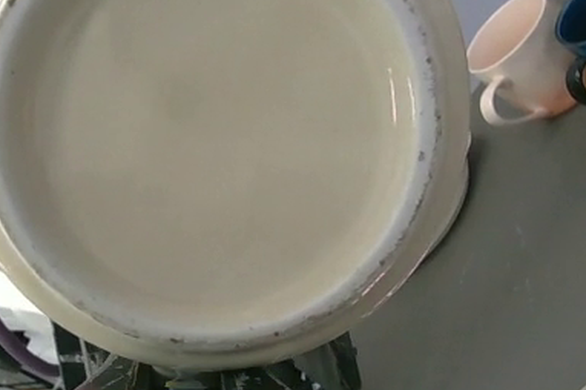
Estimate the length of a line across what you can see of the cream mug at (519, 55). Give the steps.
Physical size ≈ 11.6 cm
Endpoints: (505, 3), (537, 118)
Apparent size = √((537 - 505)² + (118 - 3)²) = 119 px
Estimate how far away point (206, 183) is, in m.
0.098
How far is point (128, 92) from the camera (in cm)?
9.7
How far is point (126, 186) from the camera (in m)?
0.098
